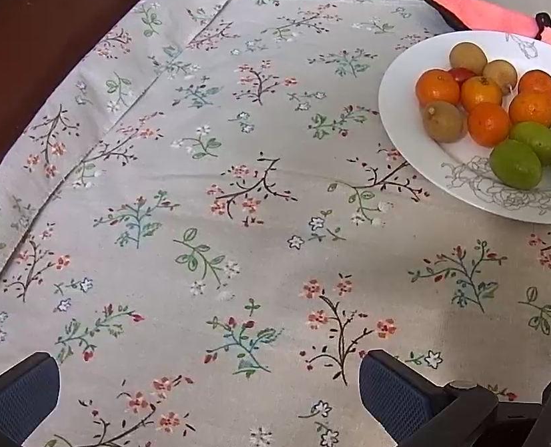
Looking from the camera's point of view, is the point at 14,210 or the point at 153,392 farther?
the point at 14,210

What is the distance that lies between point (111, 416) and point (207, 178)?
16.5cm

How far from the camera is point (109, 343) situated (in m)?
0.259

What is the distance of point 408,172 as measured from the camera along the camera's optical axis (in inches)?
12.25

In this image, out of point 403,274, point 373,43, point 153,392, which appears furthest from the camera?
point 373,43

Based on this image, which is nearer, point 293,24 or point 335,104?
point 335,104

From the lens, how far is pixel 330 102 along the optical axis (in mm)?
369

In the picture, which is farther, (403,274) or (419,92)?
(419,92)

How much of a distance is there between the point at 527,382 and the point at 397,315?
8.0cm

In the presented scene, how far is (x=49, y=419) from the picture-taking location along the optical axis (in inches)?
9.09

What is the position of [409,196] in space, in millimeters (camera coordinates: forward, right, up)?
(300, 83, 17)

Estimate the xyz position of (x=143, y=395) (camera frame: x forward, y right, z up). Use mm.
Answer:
(240, -66, -89)

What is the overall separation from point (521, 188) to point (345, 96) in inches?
6.01

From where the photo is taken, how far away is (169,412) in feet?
0.766

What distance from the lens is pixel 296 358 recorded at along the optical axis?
246mm

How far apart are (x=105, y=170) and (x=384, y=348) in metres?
0.231

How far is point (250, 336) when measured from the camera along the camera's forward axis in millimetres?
256

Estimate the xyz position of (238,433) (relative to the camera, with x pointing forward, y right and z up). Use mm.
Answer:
(225, -16, -101)

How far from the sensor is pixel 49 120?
33.9 cm

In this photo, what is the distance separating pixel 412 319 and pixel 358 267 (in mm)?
43

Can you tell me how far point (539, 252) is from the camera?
0.265m

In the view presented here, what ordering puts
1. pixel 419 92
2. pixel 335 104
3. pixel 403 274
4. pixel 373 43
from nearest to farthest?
pixel 403 274 < pixel 419 92 < pixel 335 104 < pixel 373 43

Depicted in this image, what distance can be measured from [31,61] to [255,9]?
23.7 cm
